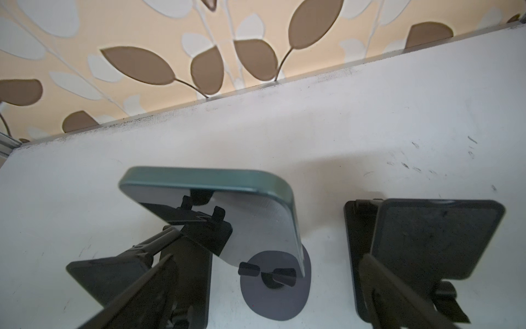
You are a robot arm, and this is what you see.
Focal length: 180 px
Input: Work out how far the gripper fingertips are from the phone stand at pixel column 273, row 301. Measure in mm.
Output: 146
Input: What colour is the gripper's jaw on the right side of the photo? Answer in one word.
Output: Black
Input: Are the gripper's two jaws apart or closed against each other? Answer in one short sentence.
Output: The two jaws are apart.
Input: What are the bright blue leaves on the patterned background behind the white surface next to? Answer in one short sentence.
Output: The leaves on the patterned background are brown and whitish, not bright blue.
